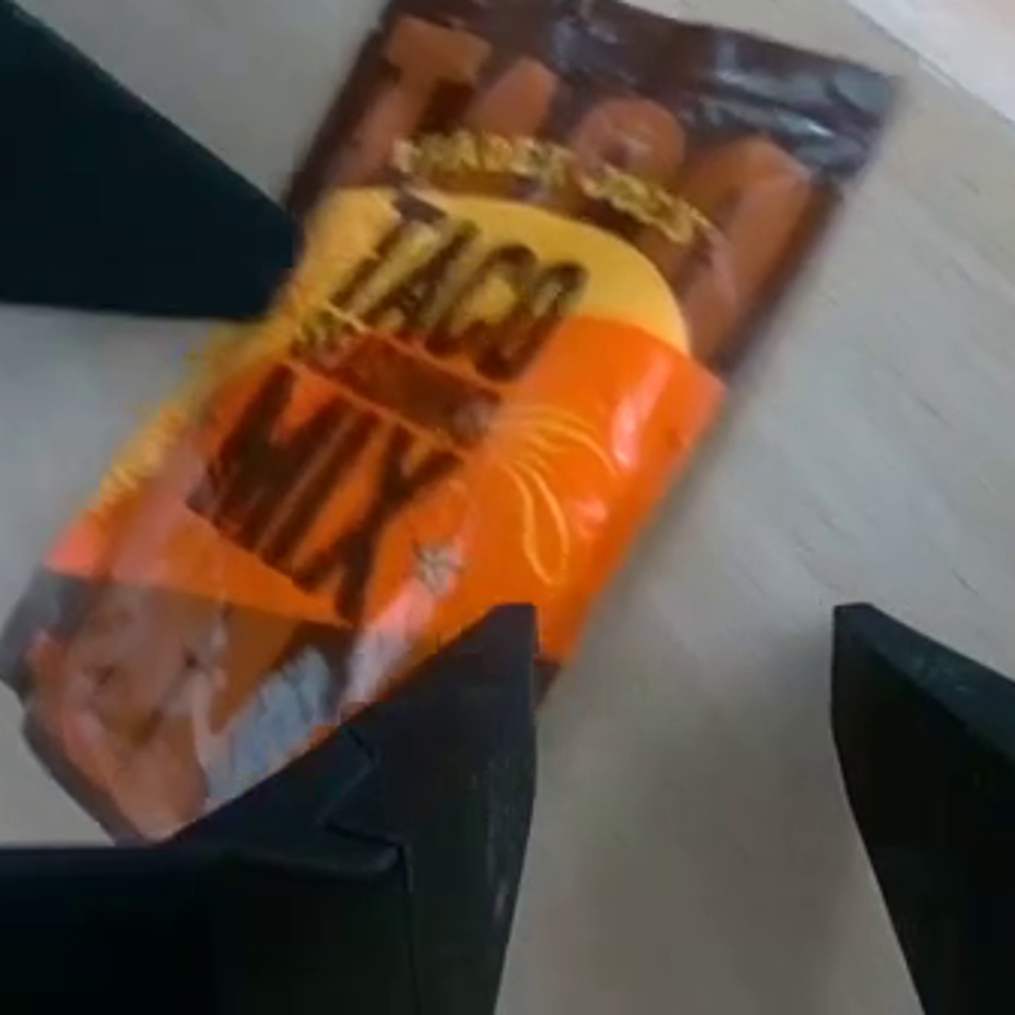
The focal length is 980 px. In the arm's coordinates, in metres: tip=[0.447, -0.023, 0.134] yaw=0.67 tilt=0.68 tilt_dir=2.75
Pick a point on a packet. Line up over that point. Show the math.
Packet: pixel (585, 158)
Spot straight below the gripper: (691, 644)
Error right in the picture: about -0.010 m
Error up in the picture: about 0.058 m
Picture right, in the arm's axes = (cos(yaw), sin(yaw)) = (cos(0.67), sin(0.67)) = (0.784, 0.621)
Picture up, in the arm's axes = (-sin(yaw), cos(yaw)) = (-0.621, 0.784)
Move = error right * picture right + error up * picture up = -0.010 * (0.784, 0.621) + 0.058 * (-0.621, 0.784) = (-0.044, 0.039) m
Target = tip + move = (0.447, -0.023) + (-0.044, 0.039) = (0.403, 0.016) m
Length of the move = sqrt((-0.044)^2 + 0.039^2) = 0.059 m
Lined up before the move (within 0.02 m)? 0.059 >= 0.02, so no
